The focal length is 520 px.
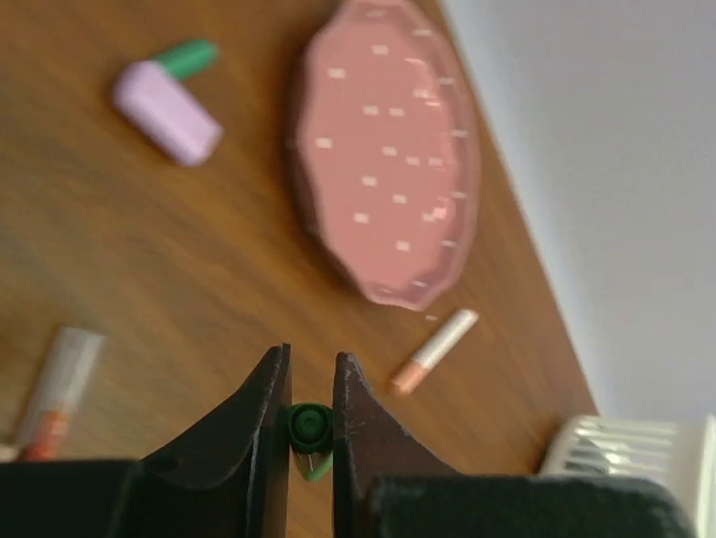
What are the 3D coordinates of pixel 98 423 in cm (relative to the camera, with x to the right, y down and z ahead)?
(-10.1, 6.0, 19.4)

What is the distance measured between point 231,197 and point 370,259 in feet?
0.346

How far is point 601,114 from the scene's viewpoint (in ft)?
1.552

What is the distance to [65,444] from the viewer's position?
18.5 cm

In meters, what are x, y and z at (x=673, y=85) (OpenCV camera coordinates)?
(0.259, -0.151, 0.429)

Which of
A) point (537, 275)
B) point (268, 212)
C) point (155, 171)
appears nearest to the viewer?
point (155, 171)

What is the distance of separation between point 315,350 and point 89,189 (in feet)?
0.491

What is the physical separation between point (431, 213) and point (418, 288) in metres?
0.062

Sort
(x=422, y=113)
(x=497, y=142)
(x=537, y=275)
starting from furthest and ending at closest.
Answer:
(x=537, y=275)
(x=497, y=142)
(x=422, y=113)

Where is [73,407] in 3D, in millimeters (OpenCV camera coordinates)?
(-103, 50, 181)

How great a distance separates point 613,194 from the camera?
53.8 centimetres

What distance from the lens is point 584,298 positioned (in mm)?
681

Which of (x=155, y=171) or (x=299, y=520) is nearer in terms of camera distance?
(x=155, y=171)

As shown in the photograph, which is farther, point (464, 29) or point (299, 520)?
point (464, 29)

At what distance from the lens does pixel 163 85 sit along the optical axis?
0.651 feet

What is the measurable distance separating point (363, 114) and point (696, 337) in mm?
577

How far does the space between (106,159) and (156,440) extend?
0.386 feet

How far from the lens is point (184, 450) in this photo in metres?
0.078

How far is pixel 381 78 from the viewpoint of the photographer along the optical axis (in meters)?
0.331

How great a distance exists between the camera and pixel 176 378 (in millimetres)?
222

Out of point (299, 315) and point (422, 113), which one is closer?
point (299, 315)

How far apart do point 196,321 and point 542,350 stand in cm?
48.5

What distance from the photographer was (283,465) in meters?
0.106
